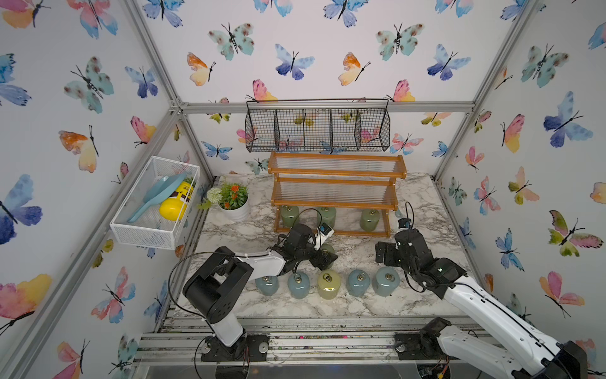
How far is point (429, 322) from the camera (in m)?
0.692
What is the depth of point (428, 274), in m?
0.554
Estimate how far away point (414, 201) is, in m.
1.146
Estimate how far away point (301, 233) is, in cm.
71.3
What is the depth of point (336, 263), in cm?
93.8
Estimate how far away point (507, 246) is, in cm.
82.6
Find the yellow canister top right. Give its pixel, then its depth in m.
(329, 282), 0.801 m
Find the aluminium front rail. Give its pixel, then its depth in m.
(332, 340), 0.774 m
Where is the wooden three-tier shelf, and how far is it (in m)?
(356, 194), 1.165 m
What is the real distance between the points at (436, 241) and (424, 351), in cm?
44.2
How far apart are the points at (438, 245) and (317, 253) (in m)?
0.539
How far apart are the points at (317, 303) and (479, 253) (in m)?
0.720
